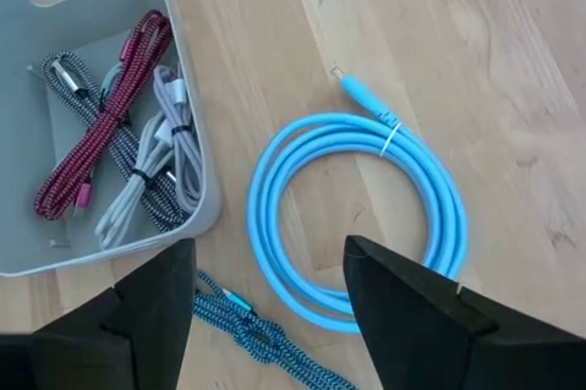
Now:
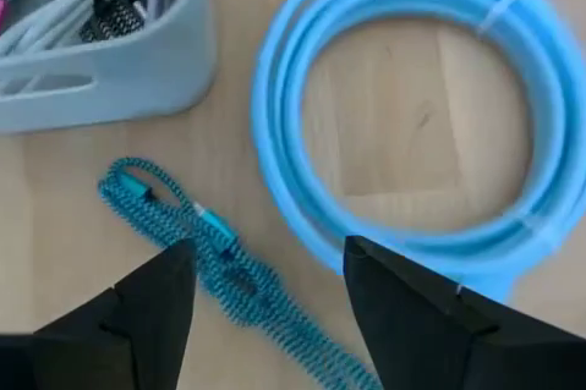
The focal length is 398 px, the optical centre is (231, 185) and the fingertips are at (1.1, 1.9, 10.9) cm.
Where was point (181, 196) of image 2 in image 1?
[214, 286]
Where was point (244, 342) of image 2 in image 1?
[267, 374]
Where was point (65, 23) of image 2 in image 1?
[132, 200]
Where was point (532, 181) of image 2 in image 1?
[428, 249]
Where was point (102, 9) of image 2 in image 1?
[150, 184]
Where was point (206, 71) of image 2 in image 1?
[216, 207]
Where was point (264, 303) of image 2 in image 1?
[275, 347]
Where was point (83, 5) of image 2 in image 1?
[140, 186]
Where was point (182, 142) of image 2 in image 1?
[210, 252]
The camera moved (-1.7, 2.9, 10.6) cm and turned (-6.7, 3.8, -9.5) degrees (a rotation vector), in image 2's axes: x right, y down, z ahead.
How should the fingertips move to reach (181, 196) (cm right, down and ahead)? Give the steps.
In image 1: (214, 286)
Lens distortion: small
With the camera's turn undone = (214, 286) rotated by (6.7, -3.8, 9.5) degrees = (176, 232)
Disparity in y = 232 − 196 = 36 px
Pixels from centre = 232 − 185 = 47 px
Depth = (focal length × move down − pixels from centre × move ahead) / disparity = (398 × 2.9 − 47 × 10.6) / 36 = (1154.2 − 498.2) / 36 = 656 / 36 = 18.2 cm
Right of the camera = (x − centre x) × depth / focal length = (181 − 231) × 18.2 / 398 = -2.3 cm
Down from the camera = (y − centre y) × depth / focal length = (196 − 185) × 18.2 / 398 = 0.5 cm
From the fingertips = (right, down, depth) − fingertips = (-2.3, 0.5, 18.2) − (1.1, 1.9, 10.9) = (-3.4, -1.4, 7.3) cm
Between the fingers? no
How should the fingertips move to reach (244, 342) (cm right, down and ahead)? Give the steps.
In image 1: (267, 374)
Lens distortion: small
With the camera's turn undone = (267, 374) rotated by (6.7, -3.8, 9.5) degrees = (213, 321)
Disparity in x = 213 − 244 = -31 px
Pixels from centre = 213 − 231 = -18 px
Depth = (focal length × move right − pixels from centre × move ahead) / disparity = (398 × (-1.7) − (-18) × 10.6) / (-31) = (-676.6 − (-190.8)) / (-31) = -485.8 / (-31) = 15.7 cm
Right of the camera = (x − centre x) × depth / focal length = (244 − 231) × 15.7 / 398 = 0.5 cm
Down from the camera = (y − centre y) × depth / focal length = (342 − 185) × 15.7 / 398 = 6.2 cm
From the fingertips = (right, down, depth) − fingertips = (0.5, 6.2, 15.7) − (1.1, 1.9, 10.9) = (-0.6, 4.3, 4.8) cm
Between the fingers? no
